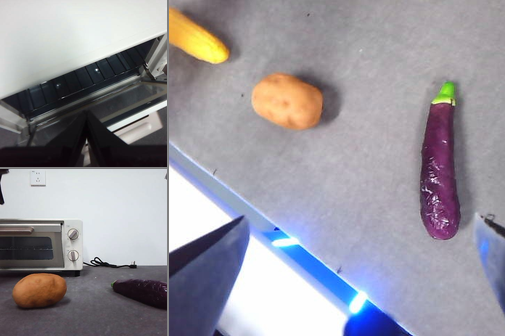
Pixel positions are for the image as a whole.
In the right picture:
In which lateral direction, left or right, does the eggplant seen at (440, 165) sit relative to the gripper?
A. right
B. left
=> A
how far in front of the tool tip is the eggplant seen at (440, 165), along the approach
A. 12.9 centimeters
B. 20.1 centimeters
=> B
